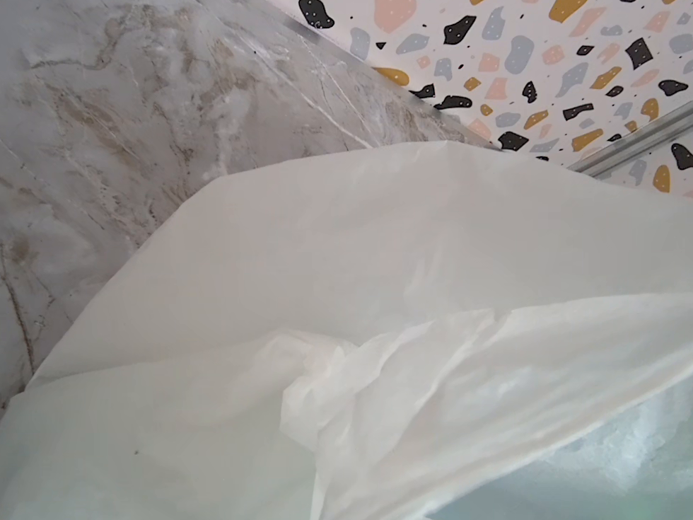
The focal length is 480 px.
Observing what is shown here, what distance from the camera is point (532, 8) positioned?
0.591 metres

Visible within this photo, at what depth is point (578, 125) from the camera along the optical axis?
787 millimetres

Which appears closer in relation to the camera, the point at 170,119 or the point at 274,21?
the point at 170,119

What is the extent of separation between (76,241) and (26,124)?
7.7cm

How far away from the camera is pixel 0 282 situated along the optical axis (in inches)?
10.21

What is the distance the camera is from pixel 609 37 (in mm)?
639

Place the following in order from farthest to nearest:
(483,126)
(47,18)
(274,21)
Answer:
(483,126)
(274,21)
(47,18)

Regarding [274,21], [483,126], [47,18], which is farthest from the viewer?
[483,126]

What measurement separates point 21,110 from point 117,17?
11.7cm

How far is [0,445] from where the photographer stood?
0.735 ft

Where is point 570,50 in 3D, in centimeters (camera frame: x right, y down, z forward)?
(29.0, -25.2, 65.1)

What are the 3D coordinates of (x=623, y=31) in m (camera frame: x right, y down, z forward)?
(0.347, -0.266, 0.633)

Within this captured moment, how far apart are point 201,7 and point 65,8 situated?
0.125 metres

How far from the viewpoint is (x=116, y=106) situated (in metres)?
0.347

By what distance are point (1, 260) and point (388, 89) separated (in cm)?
47.3

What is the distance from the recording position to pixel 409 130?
0.607 m

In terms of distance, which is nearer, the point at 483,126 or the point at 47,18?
the point at 47,18

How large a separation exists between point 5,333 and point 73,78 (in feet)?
0.575

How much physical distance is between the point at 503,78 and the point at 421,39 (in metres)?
0.143

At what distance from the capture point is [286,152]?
44.7 centimetres

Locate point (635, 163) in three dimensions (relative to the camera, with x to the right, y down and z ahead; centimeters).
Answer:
(48.6, -14.8, 83.6)

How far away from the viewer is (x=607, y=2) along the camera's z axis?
595 mm
